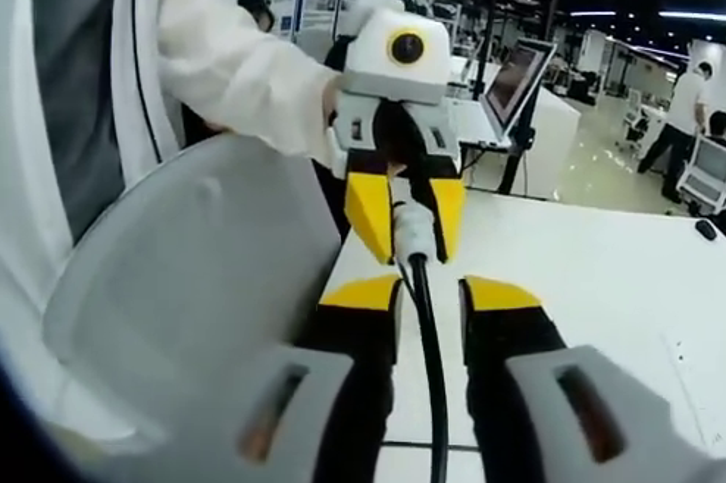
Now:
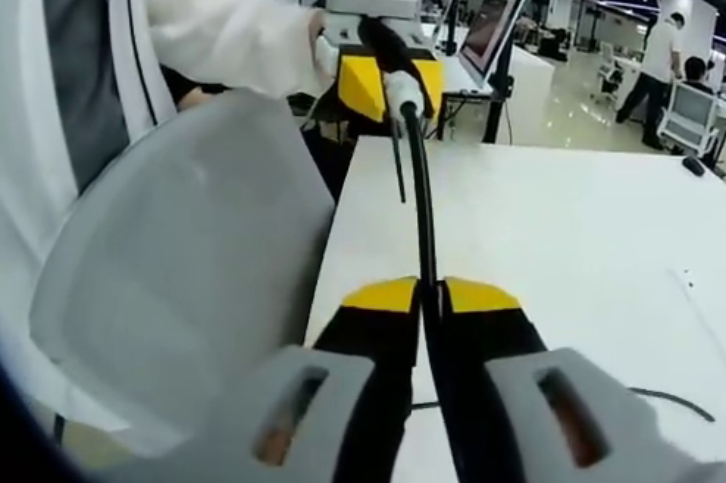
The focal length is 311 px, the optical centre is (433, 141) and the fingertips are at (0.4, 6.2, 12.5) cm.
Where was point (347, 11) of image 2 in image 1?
[365, 92]
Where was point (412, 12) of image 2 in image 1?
[437, 95]
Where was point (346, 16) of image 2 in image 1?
[362, 99]
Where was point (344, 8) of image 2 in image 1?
[361, 88]
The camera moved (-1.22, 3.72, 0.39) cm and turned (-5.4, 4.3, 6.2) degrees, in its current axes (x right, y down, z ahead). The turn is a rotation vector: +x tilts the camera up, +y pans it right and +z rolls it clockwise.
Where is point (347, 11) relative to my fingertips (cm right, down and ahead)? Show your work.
Match in image 1: (365, 92)
Lens distortion: too large to triangulate
Depth: about 23.7 cm
Right of the camera: about -7.2 cm
Down from the camera: about -10.9 cm
From the fingertips = (right, down, depth) - fingertips = (-7.2, -10.9, 23.7) - (0.4, 6.2, 12.5) = (-7.6, -17.1, 11.2) cm
Would closing now pinch that exact spot? no
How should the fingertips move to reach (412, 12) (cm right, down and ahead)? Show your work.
Match in image 1: (437, 95)
Lens distortion: too large to triangulate
Depth: about 25.5 cm
Right of the camera: about -1.9 cm
Down from the camera: about -11.3 cm
From the fingertips = (right, down, depth) - fingertips = (-1.9, -11.3, 25.5) - (0.4, 6.2, 12.5) = (-2.3, -17.5, 13.0) cm
Would closing now pinch that exact spot? no
